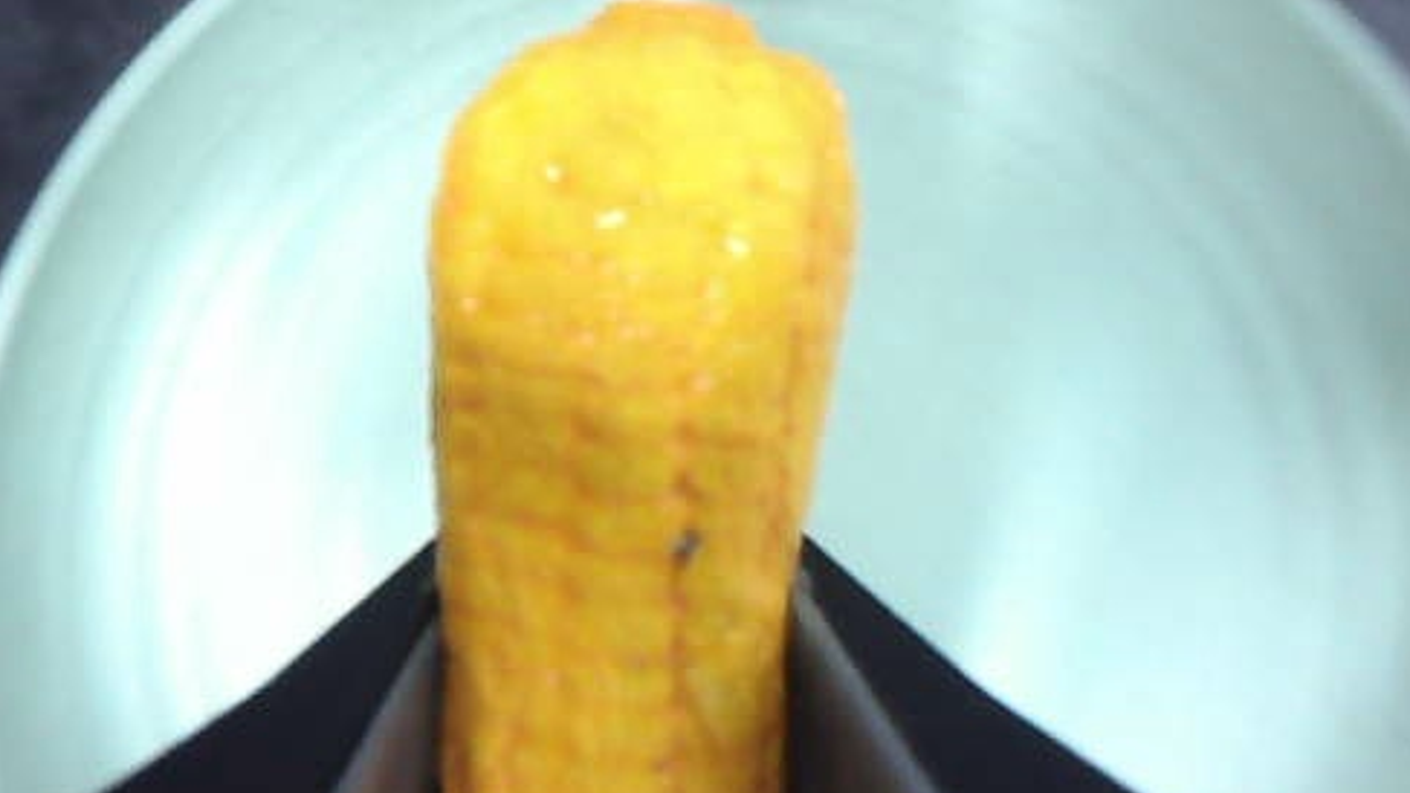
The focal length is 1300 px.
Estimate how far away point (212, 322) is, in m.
0.176
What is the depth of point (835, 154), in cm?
10.0
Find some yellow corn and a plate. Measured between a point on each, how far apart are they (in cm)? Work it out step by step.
Yellow corn: at (641, 218), depth ≈ 9.1 cm
Plate: at (1176, 429), depth ≈ 17.9 cm
Gap in the image plane ≈ 7.8 cm
Depth gap = 17.9 - 9.1 = 8.8 cm
Straight-line distance = √(gap in the image plane² + depth gap²) = √(7.8² + 8.8²) = 11.8 cm
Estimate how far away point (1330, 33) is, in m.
0.157
